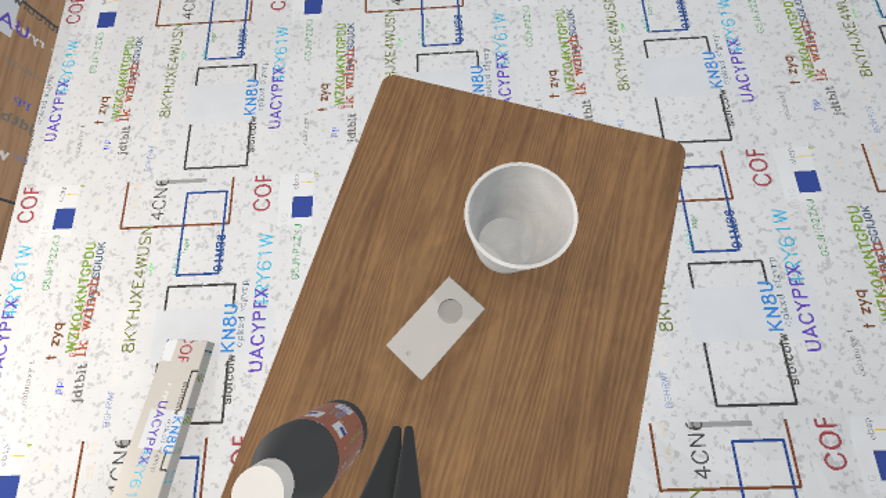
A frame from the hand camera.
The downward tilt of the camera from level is 76°.
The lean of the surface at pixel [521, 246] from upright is 90°.
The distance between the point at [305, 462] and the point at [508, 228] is 26 centimetres.
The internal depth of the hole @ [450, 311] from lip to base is 1 centimetre.
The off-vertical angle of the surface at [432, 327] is 89°.
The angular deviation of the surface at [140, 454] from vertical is 79°.
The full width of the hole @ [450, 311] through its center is 2 centimetres.
